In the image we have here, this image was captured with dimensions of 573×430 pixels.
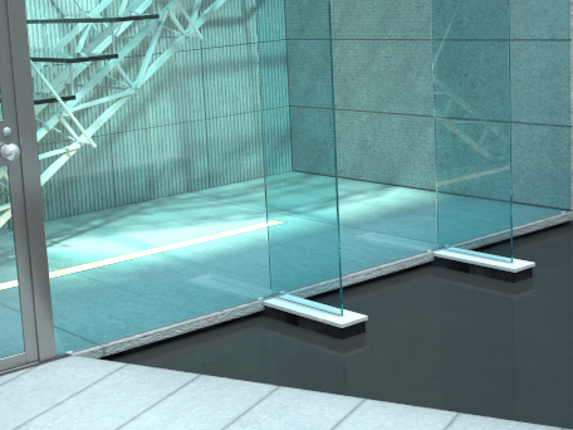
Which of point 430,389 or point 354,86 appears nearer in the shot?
point 430,389

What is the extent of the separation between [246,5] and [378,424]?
1669mm

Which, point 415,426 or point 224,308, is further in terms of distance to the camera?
point 224,308

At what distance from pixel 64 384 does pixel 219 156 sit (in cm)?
104

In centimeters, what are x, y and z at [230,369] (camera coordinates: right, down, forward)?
(-18, 50, 365)

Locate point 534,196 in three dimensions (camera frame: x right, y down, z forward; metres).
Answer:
(1.13, -0.09, 5.25)

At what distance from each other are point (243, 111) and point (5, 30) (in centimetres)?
100

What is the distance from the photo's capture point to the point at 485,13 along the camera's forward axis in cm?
443

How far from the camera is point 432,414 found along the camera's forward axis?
121 inches

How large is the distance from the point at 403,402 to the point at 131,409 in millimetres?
797

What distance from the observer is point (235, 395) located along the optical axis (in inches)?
128

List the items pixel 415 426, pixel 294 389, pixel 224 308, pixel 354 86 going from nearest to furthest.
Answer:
pixel 415 426, pixel 294 389, pixel 224 308, pixel 354 86

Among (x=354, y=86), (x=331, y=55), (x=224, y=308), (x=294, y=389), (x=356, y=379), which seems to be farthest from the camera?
(x=354, y=86)

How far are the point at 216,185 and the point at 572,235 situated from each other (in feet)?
6.50

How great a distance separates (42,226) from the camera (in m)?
3.53

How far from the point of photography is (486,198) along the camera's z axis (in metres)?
4.60

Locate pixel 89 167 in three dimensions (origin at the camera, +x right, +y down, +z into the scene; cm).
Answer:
(-65, -16, 363)

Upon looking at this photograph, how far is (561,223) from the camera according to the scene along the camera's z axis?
5.37m

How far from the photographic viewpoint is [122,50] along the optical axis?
366cm

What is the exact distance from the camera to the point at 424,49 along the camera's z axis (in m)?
4.63

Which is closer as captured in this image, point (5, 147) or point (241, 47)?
point (5, 147)

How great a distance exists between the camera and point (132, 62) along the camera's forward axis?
369 cm

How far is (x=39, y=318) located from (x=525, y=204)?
8.30 ft
